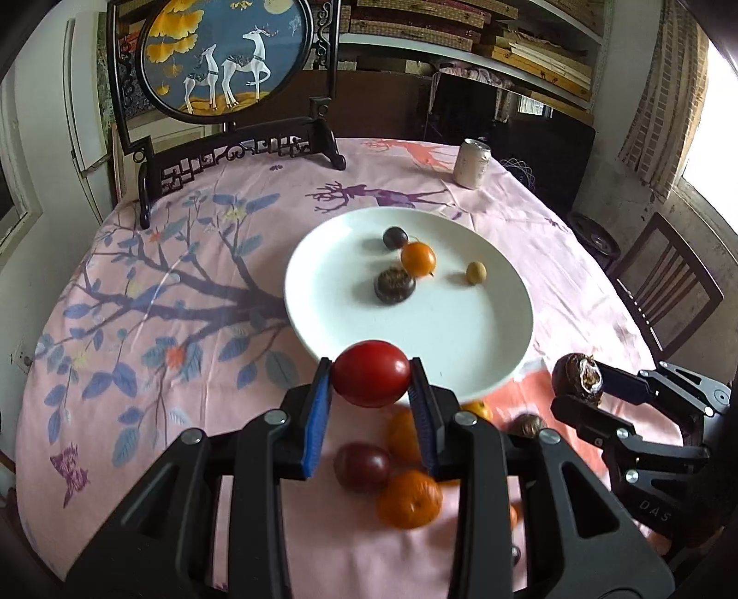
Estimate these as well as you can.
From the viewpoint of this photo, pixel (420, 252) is 299 millimeters away.
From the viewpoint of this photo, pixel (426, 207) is 422 millimeters away.
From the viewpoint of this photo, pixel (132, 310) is 249 millimeters away.
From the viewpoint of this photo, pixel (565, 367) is 132 millimeters away.
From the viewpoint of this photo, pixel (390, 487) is 154 millimeters away.
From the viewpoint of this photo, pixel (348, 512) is 159 millimeters away.
